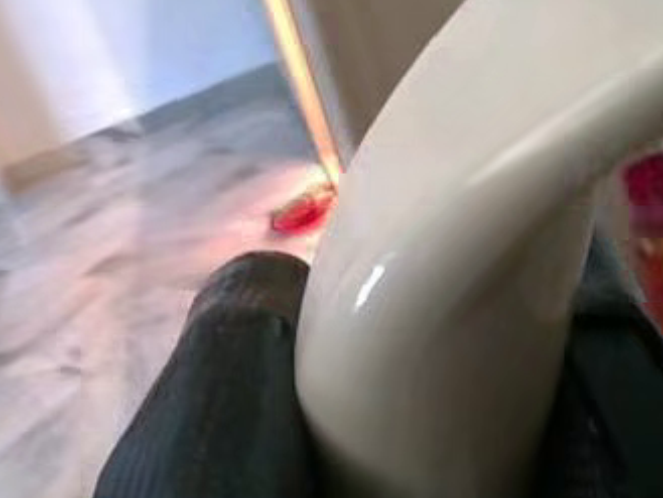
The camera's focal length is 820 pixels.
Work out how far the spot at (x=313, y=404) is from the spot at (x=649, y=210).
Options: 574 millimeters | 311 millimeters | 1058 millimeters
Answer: 1058 millimeters
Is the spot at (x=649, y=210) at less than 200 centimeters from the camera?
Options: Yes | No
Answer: Yes
